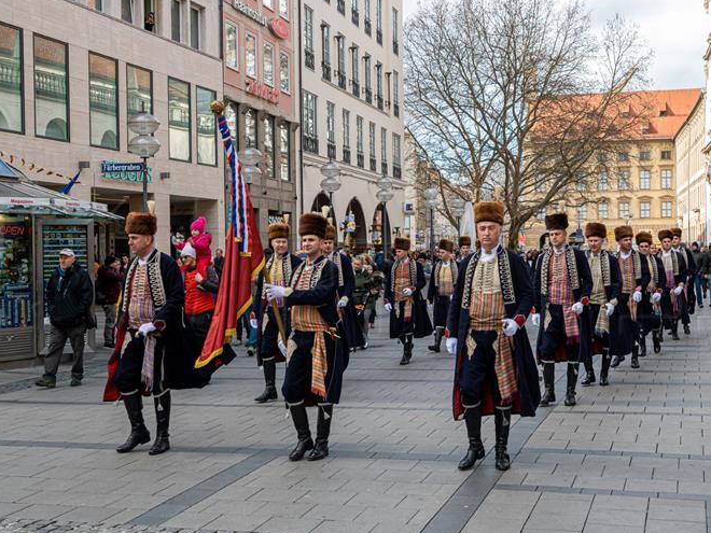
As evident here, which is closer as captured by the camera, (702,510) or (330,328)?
(702,510)

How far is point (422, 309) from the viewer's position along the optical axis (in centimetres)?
1553

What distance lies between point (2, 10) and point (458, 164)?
28.2 m

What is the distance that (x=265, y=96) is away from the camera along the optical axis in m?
32.7

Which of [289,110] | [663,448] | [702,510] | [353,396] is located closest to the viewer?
[702,510]

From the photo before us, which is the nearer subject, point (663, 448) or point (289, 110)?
point (663, 448)

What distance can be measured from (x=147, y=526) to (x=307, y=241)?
9.08 ft

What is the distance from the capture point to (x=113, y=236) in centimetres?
2742

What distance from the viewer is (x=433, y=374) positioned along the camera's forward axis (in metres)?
12.8

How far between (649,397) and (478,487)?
4635mm

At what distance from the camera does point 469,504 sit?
5.88 meters

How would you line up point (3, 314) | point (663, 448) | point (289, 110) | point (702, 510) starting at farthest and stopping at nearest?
point (289, 110)
point (3, 314)
point (663, 448)
point (702, 510)

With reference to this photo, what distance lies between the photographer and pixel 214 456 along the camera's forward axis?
759 cm

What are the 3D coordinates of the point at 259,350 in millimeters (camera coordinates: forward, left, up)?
(10581, 1093, -953)

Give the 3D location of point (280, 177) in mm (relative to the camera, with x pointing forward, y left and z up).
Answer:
(34460, 2767, 3307)

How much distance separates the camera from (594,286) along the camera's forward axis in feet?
38.0

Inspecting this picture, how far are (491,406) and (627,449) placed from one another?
1259 millimetres

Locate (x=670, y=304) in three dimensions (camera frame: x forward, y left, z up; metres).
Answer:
(16.81, -5.73, -0.69)

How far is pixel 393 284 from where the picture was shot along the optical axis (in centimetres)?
1521

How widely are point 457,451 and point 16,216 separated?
30.4 ft

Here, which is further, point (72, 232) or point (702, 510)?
point (72, 232)

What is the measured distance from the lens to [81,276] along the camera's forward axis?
41.4 ft

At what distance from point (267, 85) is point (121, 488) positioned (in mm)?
27769
